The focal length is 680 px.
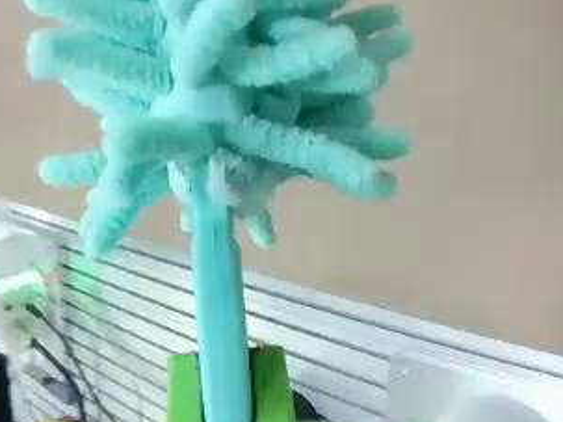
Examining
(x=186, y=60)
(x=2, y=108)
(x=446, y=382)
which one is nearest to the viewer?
(x=186, y=60)

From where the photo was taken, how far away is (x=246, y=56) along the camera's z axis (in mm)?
114

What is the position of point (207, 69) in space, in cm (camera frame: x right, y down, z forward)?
(-1.2, -2.4, 11.2)

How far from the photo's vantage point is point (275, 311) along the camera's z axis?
658 mm

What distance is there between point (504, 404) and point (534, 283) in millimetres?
148

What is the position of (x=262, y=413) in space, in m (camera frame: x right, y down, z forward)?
(-0.003, 0.037, 0.120)

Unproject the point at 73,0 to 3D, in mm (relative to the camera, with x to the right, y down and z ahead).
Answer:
(-38, -39, 118)

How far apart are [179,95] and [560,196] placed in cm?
31.0

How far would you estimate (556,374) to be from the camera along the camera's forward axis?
0.46 m

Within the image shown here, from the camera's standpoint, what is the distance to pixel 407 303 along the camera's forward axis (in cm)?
46.2

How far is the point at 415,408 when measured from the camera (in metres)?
0.55

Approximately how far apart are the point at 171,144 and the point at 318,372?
537 millimetres

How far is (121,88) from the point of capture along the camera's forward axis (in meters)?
0.12

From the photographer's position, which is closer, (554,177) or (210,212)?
(210,212)

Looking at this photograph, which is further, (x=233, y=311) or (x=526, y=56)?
(x=526, y=56)

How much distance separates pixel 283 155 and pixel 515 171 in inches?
11.95

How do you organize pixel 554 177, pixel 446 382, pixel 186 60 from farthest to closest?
pixel 446 382
pixel 554 177
pixel 186 60

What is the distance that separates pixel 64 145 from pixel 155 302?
222 millimetres

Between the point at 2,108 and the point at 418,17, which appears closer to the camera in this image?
the point at 418,17

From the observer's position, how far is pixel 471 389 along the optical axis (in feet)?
1.68

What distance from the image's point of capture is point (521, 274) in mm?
394

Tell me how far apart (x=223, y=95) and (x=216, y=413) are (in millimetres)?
57

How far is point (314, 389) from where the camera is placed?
2.052 feet
